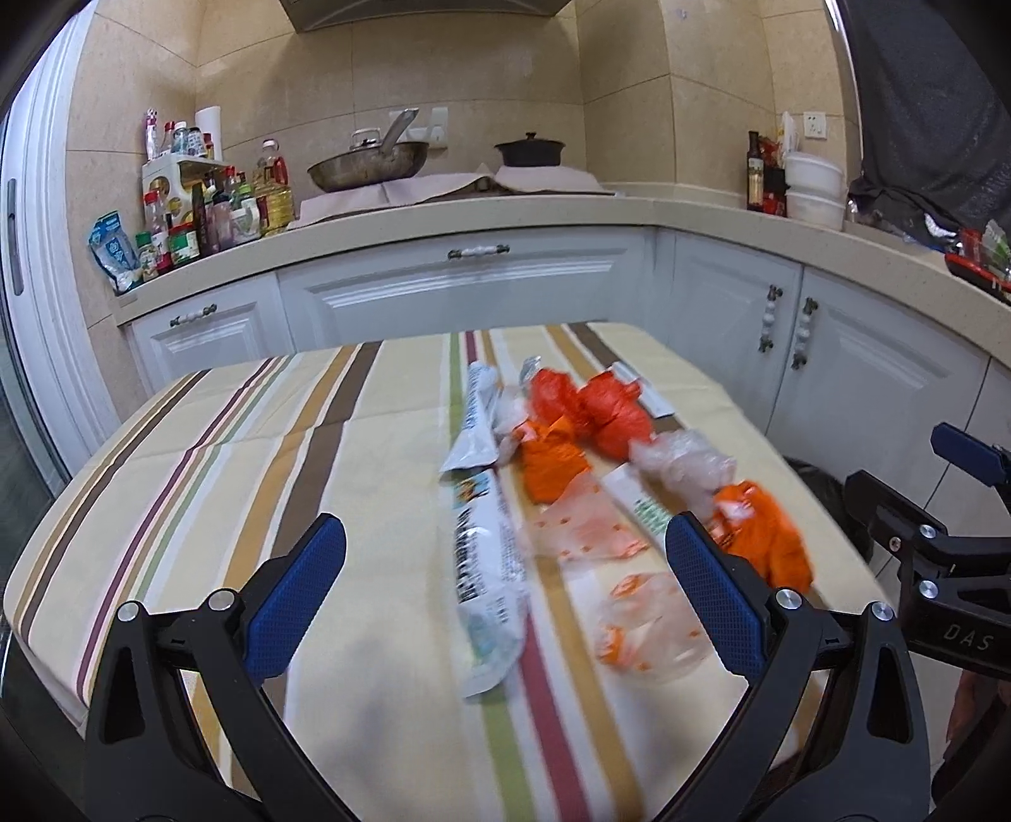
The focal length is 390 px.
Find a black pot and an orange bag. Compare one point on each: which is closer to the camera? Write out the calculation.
Black pot: at (528, 152), depth: about 84.9 cm
Orange bag: at (553, 458), depth: about 22.9 cm
Depths: 22.9 < 84.9
Closer to the camera: orange bag
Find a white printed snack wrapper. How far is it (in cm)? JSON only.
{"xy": [490, 566], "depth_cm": 17.7}
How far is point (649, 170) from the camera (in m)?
0.870
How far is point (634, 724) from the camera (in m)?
0.117
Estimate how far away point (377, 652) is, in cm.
15.4
